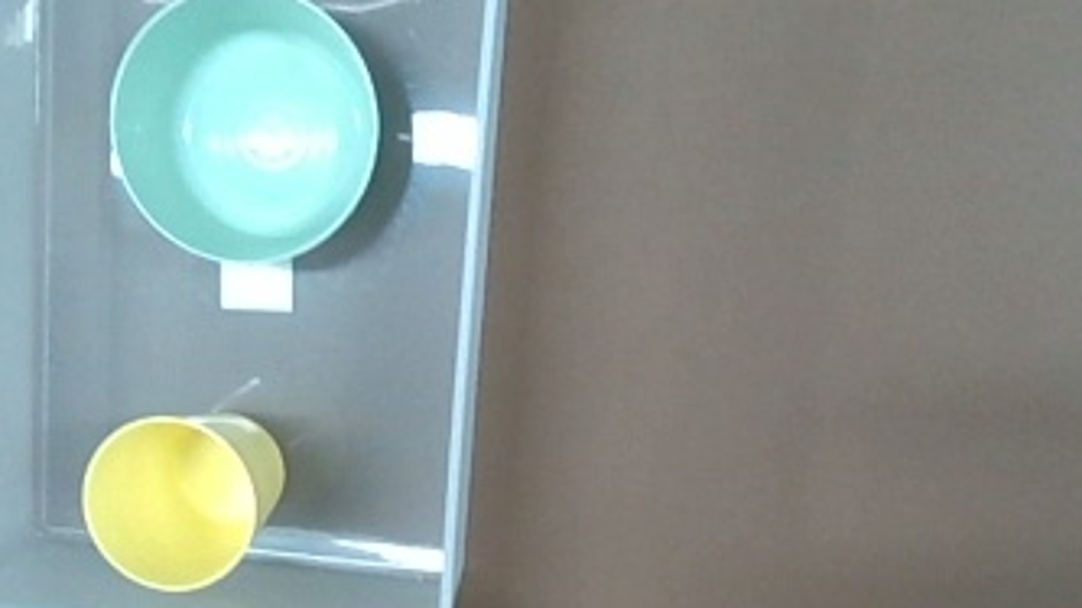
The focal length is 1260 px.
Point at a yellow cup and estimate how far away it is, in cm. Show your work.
Pixel: (183, 492)
Opposite edges: (86, 507), (277, 499)
Apparent span = sqrt((277 - 86)^2 + (507 - 499)^2) = 191 px
Actual span ≈ 8.2 cm
Depth = focal length * actual span / apparent span = 1260 * 8.2 / 191 = 54.1 cm
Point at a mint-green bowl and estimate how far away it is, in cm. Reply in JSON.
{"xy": [248, 112], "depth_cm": 59.3}
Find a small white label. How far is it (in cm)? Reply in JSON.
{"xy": [255, 284], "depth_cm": 60.7}
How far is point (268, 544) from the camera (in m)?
0.627
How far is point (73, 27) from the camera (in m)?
0.593
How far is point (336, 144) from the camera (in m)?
0.591
